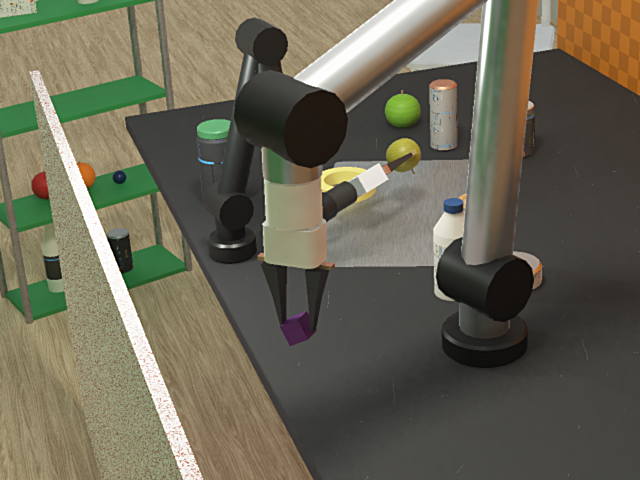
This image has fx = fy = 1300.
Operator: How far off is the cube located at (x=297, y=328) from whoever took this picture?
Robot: It's about 5.3 feet away.
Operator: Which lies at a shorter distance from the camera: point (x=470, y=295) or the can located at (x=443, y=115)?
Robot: Going with point (x=470, y=295).
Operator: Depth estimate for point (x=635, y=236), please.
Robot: 7.1 feet.
